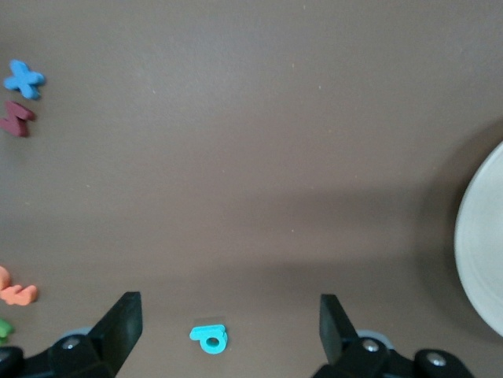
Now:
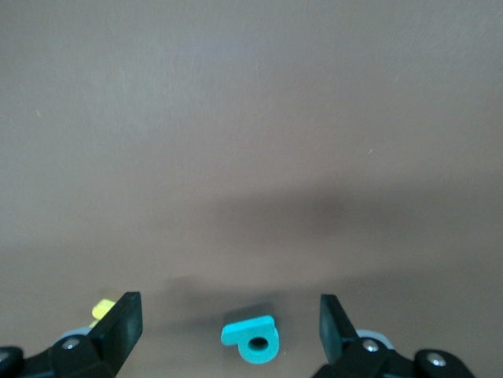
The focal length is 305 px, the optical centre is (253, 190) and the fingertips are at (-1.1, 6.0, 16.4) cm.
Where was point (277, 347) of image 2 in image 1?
[224, 345]
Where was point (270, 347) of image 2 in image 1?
[220, 344]
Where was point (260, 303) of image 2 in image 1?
[217, 316]
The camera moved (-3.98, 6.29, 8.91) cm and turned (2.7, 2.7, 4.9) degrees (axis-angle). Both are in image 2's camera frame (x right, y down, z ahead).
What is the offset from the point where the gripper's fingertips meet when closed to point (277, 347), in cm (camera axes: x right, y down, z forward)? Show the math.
In image 1: (224, 345)
Lens distortion: small
Corrected for the turn = (224, 345) rotated by (-2.7, -2.7, -4.9) degrees = (223, 367)
Parallax in x = 223 - 277 = -54 px
Pixels from centre = 223 - 253 = -30 px
Depth = (focal length * move right - pixels from centre * move ahead) / parallax = (305 * (-3.98) - (-30) * 8.91) / (-54) = (-1213.9 - (-267.3)) / (-54) = -946.6 / (-54) = 17.5 cm
Right of the camera = (x - centre x) * depth / focal length = (277 - 253) * 17.5 / 305 = 1.4 cm
Down from the camera = (y - centre y) * depth / focal length = (347 - 190) * 17.5 / 305 = 9.0 cm
From the fingertips = (right, down, depth) - fingertips = (1.4, 9.0, 17.5) - (-1.1, 6.0, 16.4) = (2.5, 3.0, 1.1) cm
Would the fingertips close on that exact spot? no
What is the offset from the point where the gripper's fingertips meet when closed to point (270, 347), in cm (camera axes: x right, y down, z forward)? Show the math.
In image 1: (220, 344)
Lens distortion: small
Corrected for the turn = (220, 344) rotated by (-2.7, -2.7, -4.9) degrees = (219, 366)
Parallax in x = 219 - 270 = -51 px
Pixels from centre = 219 - 253 = -34 px
Depth = (focal length * move right - pixels from centre * move ahead) / parallax = (305 * (-3.98) - (-34) * 8.91) / (-51) = (-1213.9 - (-302.94)) / (-51) = -910.96 / (-51) = 17.9 cm
Right of the camera = (x - centre x) * depth / focal length = (270 - 253) * 17.9 / 305 = 1.0 cm
Down from the camera = (y - centre y) * depth / focal length = (347 - 190) * 17.9 / 305 = 9.2 cm
From the fingertips = (right, down, depth) - fingertips = (1.0, 9.2, 17.9) - (-1.1, 6.0, 16.4) = (2.1, 3.2, 1.5) cm
Would the fingertips close on that exact spot? no
